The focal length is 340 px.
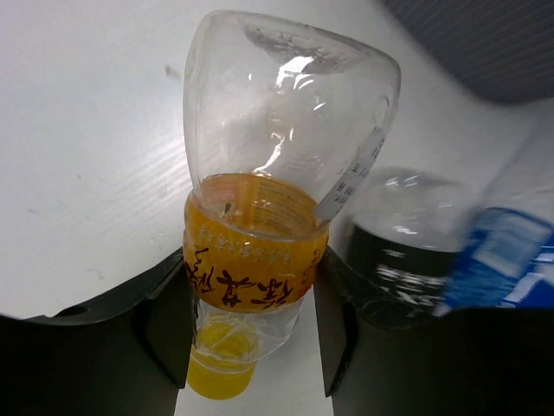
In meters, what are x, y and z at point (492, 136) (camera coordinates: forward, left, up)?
(0.242, -0.159, 0.054)

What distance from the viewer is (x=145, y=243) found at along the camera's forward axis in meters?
0.227

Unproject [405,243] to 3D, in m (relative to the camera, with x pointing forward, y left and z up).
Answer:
(0.180, -0.072, -0.017)

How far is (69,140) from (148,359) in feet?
0.605

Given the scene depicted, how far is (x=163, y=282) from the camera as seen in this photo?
96mm

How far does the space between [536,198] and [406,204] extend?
14.1 centimetres

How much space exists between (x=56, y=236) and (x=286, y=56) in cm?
19.0

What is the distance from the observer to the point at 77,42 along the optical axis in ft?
0.692

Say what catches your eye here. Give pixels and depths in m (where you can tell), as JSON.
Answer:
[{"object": "black-labelled bottle", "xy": [398, 260], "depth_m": 0.181}, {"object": "clear plastic bottle", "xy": [277, 130]}]

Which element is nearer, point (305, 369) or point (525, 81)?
point (525, 81)

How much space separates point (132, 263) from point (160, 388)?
0.149 metres

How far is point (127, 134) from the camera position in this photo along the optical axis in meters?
0.219

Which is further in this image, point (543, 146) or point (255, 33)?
point (543, 146)

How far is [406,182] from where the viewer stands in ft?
0.601

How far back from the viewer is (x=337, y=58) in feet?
0.733

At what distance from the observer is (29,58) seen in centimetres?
20.9

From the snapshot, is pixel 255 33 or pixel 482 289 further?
pixel 255 33

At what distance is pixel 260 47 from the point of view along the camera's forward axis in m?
0.218
